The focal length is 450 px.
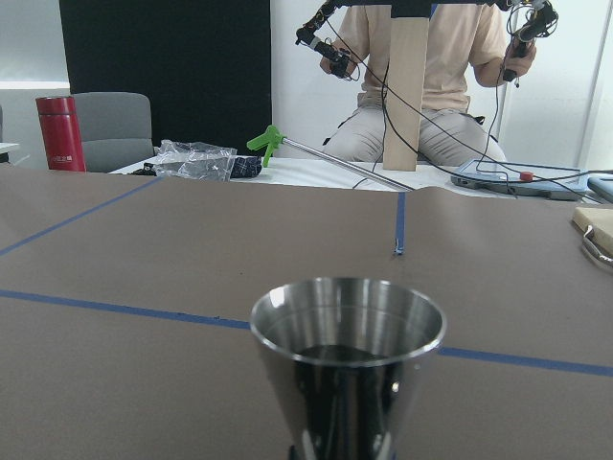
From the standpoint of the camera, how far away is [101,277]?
0.41m

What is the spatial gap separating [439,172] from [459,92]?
52.5cm

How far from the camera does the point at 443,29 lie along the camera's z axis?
5.109ft

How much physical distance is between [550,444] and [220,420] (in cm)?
17.8

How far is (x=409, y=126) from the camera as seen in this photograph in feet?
3.98

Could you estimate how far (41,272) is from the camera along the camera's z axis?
423mm

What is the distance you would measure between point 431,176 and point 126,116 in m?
1.84

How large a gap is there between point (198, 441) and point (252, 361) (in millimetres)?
70

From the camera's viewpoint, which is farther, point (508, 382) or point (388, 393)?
point (508, 382)

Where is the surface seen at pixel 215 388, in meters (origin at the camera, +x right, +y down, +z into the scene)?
(-0.056, 0.096, 0.273)

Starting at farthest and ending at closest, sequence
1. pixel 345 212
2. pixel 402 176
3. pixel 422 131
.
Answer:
pixel 422 131, pixel 402 176, pixel 345 212

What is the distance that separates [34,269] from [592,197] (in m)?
1.10

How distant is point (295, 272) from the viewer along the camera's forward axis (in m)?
0.42

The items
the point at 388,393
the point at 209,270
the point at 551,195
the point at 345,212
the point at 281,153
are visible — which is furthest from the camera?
the point at 281,153

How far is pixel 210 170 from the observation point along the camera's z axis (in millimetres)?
1034

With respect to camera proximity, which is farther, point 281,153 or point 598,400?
point 281,153

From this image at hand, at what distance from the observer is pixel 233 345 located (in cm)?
31.6

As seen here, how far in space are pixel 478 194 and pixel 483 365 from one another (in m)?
0.82

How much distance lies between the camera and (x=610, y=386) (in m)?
0.28

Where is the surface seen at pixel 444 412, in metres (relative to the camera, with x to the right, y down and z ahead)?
(0.079, 0.103, 0.255)

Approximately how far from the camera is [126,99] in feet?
7.85

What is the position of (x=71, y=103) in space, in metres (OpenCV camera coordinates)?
(-0.438, -0.241, 0.826)

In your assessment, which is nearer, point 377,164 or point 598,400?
point 598,400
